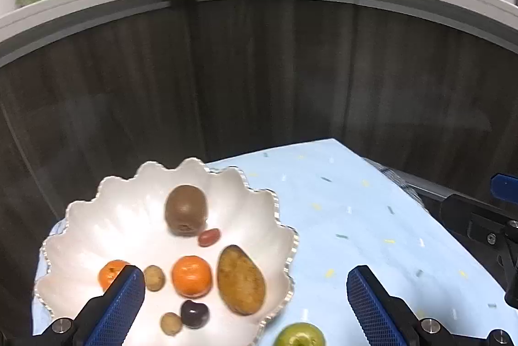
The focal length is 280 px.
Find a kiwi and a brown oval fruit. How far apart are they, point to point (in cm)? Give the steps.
Kiwi: pixel (185, 209), depth ≈ 33.2 cm
Brown oval fruit: pixel (241, 286), depth ≈ 25.2 cm
Gap across the image ≈ 9.5 cm
Depth gap = 33.2 - 25.2 = 8.0 cm
Straight-line distance = sqrt(gap across the image^2 + depth gap^2) = sqrt(9.5^2 + 8.0^2) = 12.4 cm
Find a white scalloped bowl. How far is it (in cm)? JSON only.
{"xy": [103, 229], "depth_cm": 33.5}
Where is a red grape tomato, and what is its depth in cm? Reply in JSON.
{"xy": [209, 238], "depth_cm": 33.8}
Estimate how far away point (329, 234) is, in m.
0.354
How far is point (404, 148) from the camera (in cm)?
47.9
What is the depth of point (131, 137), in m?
0.558
